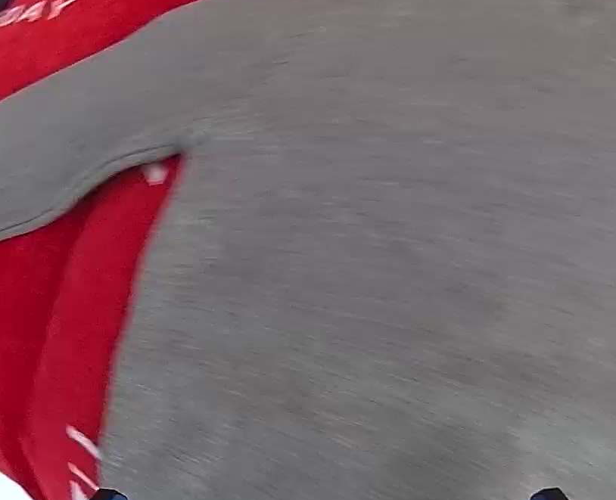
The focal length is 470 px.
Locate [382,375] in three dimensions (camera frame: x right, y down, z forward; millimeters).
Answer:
(30, 49, 178)

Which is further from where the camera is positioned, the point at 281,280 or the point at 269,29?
the point at 269,29

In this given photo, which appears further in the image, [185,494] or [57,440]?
[57,440]

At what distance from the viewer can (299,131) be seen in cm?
21.9

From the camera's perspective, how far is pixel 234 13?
266 millimetres

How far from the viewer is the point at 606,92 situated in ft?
0.615

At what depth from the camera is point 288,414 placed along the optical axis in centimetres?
18.5

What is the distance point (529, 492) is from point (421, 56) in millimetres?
204

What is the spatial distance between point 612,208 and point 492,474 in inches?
4.92

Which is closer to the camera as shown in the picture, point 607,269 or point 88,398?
point 607,269

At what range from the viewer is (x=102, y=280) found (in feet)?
0.834

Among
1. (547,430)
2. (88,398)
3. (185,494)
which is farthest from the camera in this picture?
(88,398)

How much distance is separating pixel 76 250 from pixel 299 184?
6.41 inches

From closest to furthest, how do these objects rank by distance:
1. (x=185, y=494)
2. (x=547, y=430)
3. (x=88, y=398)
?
(x=547, y=430)
(x=185, y=494)
(x=88, y=398)

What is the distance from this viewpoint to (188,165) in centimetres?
22.9

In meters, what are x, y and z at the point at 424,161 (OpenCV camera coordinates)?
(0.050, -0.041, 0.200)

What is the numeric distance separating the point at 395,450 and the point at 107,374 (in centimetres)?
16.1

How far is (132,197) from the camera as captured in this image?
0.262m

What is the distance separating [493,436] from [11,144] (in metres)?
0.361

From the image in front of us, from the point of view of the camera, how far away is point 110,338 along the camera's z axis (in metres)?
0.239

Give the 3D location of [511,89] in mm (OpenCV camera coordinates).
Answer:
(92, -80, 196)

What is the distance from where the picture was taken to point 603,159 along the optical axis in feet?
0.575

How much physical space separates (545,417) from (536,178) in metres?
0.101
